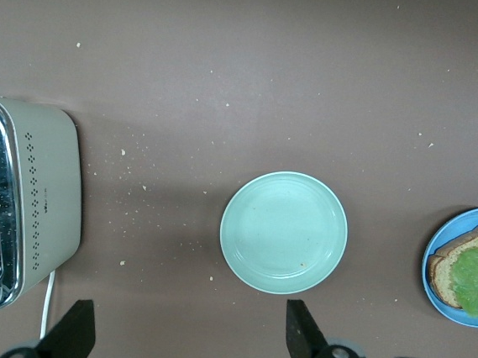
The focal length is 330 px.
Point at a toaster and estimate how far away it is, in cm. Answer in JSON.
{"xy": [10, 162], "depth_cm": 34.4}
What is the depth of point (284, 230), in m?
0.52
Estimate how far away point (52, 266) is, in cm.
44.6
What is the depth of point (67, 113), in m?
0.51
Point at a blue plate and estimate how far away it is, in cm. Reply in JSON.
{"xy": [285, 223], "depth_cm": 52.0}
